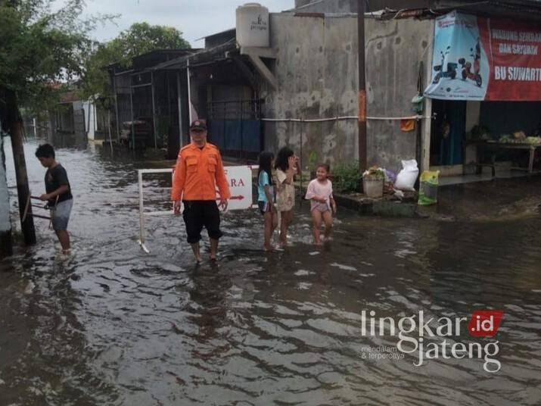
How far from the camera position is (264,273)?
22.7 feet

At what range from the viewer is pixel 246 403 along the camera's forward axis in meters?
3.85

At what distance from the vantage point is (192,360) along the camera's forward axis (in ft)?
14.8

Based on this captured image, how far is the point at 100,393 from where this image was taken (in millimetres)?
4000

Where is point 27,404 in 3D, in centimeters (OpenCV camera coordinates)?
(-178, 147, 386)

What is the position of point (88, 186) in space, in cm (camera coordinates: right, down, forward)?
(-518, -46, 1503)

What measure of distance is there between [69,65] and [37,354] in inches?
191

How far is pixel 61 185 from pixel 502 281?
604 centimetres

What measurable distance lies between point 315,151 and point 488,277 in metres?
8.69

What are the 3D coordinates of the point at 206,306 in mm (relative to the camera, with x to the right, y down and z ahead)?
(-706, 1134, 5794)

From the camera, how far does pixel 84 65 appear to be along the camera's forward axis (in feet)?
26.9

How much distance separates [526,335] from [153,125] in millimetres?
24600

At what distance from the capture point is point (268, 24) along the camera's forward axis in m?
15.8

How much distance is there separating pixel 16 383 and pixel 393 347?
314 centimetres

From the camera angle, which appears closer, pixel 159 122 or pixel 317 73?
pixel 317 73

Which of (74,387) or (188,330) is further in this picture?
(188,330)

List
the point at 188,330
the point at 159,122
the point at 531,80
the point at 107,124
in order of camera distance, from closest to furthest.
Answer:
1. the point at 188,330
2. the point at 531,80
3. the point at 159,122
4. the point at 107,124

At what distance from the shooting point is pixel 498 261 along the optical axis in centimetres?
728

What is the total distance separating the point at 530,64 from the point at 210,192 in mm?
9312

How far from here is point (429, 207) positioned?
10.7 metres

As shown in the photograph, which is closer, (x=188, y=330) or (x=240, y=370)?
(x=240, y=370)

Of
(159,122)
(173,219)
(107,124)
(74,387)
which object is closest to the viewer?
(74,387)

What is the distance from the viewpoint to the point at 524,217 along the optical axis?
10061mm
